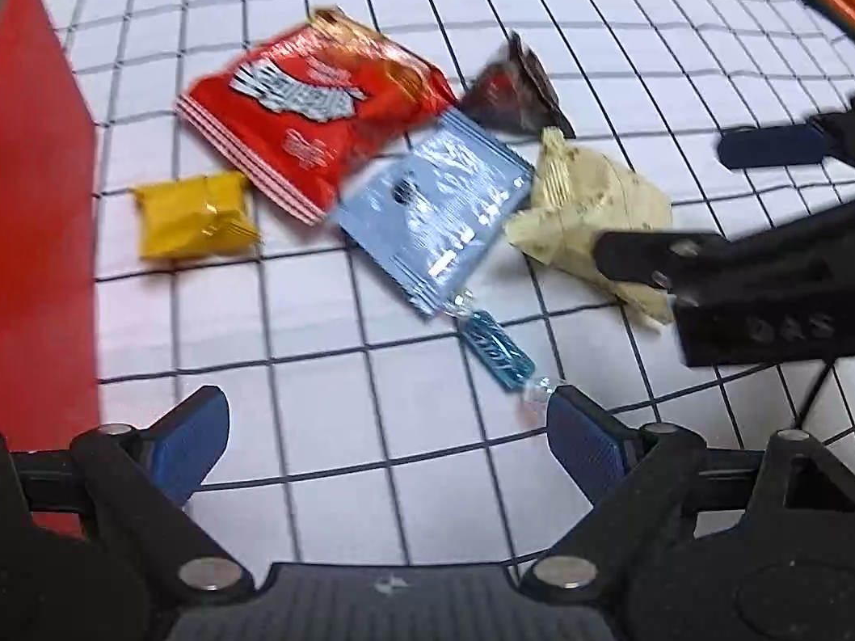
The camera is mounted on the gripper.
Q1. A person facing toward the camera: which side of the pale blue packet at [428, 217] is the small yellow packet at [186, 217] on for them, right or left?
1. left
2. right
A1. 2. right

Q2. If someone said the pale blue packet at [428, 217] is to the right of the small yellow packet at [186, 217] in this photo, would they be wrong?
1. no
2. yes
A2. 1. no

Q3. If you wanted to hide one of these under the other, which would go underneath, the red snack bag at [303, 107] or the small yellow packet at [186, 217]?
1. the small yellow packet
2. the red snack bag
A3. 1. the small yellow packet

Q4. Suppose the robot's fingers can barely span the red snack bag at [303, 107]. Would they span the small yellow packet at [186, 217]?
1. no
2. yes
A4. 2. yes

